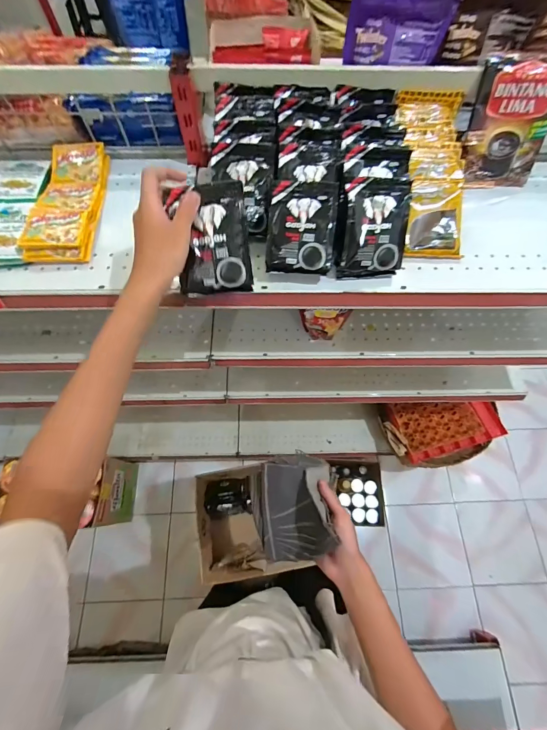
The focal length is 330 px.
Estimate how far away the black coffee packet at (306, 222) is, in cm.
46.5
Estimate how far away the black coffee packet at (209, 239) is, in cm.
39.9
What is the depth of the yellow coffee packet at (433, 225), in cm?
51.0
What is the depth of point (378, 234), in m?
0.45
